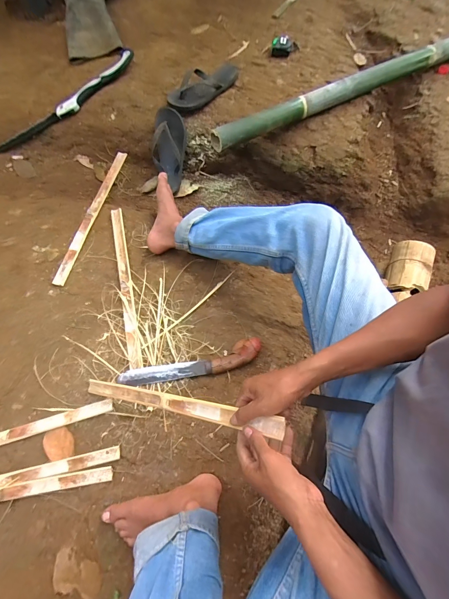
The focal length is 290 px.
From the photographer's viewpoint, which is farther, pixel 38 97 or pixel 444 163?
pixel 38 97

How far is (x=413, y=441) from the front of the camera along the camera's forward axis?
0.955 ft

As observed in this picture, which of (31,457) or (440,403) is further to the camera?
(31,457)

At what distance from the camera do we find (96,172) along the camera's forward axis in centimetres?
102.2

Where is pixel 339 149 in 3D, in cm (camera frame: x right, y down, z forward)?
(36.3, -47.2, 91.1)

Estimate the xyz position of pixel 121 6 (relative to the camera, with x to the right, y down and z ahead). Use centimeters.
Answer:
(-41.1, -117.2, 116.5)

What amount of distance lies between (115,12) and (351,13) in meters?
1.023

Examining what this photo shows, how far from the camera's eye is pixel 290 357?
726 millimetres

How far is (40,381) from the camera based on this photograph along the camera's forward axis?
68.8 cm

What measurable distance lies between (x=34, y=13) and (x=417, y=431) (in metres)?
1.937

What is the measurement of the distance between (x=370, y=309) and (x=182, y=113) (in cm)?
88.5

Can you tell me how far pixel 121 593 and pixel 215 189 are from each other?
106.4cm

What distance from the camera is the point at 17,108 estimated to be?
3.330 feet

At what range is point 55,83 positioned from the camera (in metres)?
1.055

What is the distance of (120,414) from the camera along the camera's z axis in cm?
67.0

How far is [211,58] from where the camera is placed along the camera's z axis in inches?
41.56

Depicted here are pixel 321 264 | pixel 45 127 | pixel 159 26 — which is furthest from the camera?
pixel 159 26

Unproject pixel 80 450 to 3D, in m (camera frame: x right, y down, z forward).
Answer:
(-0.317, 0.334, 0.645)

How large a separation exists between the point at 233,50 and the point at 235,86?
0.731 ft

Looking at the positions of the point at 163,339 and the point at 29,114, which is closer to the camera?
the point at 163,339

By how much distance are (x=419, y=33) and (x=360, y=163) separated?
0.781 meters

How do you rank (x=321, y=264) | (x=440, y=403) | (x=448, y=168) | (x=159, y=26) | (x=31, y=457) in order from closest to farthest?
(x=440, y=403) → (x=321, y=264) → (x=31, y=457) → (x=448, y=168) → (x=159, y=26)

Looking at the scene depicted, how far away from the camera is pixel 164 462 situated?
2.085 feet
